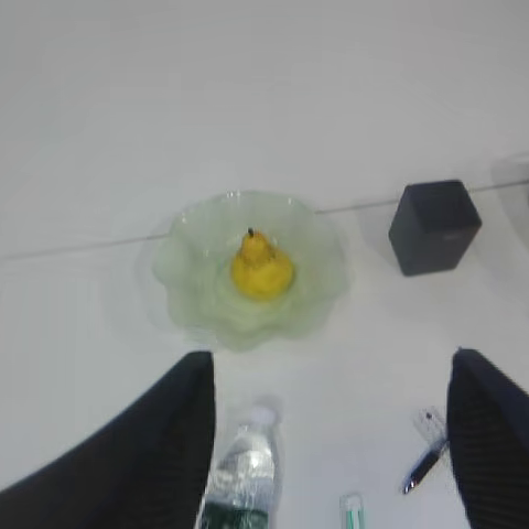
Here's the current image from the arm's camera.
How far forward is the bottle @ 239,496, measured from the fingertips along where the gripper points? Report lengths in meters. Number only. 0.275
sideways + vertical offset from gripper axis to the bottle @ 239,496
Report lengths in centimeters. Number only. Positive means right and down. [-7.9, 31.3]
